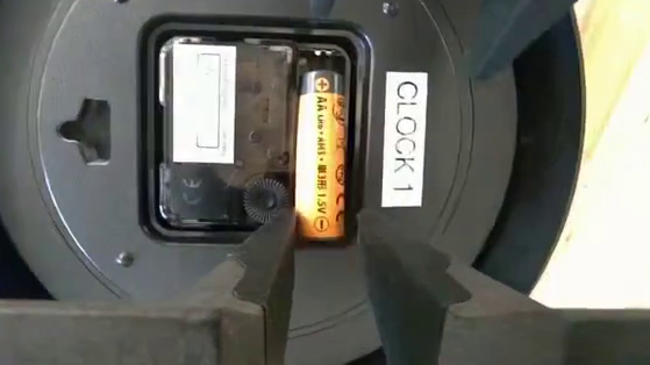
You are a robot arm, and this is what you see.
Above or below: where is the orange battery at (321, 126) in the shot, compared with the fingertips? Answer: above
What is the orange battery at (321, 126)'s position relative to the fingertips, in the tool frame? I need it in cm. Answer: 0.2 cm left, 2.8 cm up and 0.6 cm forward
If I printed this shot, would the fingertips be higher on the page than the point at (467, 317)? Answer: yes
